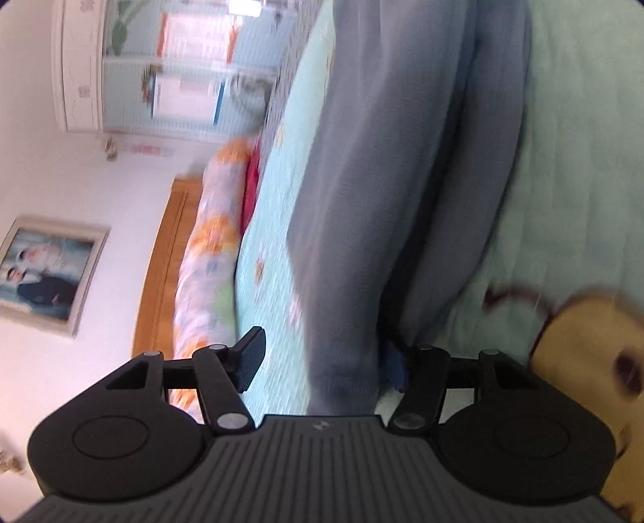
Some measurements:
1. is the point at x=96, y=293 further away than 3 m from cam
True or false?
false
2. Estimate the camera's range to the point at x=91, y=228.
around 1.52 m
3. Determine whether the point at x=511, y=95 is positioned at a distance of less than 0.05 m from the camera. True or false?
false
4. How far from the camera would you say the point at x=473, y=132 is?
around 0.10 m
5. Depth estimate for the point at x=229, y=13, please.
around 1.55 m
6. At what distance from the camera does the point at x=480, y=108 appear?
around 0.10 m
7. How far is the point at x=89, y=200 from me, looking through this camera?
around 1.63 m
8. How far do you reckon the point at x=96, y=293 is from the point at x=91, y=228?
around 0.50 m
